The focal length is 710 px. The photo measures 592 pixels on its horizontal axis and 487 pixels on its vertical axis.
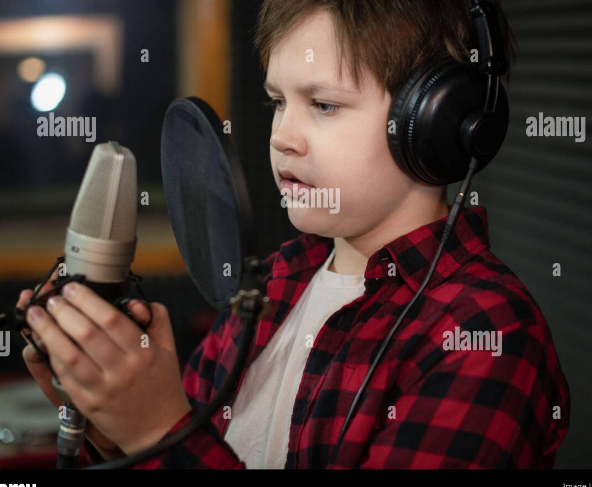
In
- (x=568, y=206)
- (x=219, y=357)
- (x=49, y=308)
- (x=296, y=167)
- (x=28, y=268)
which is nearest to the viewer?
(x=49, y=308)

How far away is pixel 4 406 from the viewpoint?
1.66 m

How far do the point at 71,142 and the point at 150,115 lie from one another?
11.6 inches

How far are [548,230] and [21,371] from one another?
1785 millimetres

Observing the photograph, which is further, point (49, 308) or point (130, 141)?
point (130, 141)

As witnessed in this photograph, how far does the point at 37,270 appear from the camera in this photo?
2444 millimetres

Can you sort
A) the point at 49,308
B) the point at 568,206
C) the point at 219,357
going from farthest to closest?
the point at 568,206
the point at 219,357
the point at 49,308

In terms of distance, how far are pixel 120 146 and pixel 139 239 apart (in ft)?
6.34

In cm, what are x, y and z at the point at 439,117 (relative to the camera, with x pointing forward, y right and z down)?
(80, 16, -14)

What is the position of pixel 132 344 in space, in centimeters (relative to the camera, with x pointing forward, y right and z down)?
(69, -16, 10)

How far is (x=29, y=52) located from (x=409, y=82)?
6.62ft

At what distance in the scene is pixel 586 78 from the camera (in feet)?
5.73

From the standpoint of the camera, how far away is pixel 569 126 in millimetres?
1878

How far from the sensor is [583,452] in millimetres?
1800

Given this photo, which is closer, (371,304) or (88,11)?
(371,304)

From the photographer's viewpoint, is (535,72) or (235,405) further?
(535,72)

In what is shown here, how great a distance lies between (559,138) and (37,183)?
1756 mm

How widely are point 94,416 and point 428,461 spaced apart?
0.34m

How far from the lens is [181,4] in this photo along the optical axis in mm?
2514

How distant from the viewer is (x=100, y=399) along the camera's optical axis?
2.26ft

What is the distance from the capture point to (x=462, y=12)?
35.4 inches

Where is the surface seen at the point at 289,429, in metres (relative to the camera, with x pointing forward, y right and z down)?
(0.90, -0.01, 0.23)

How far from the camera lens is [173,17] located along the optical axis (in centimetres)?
253
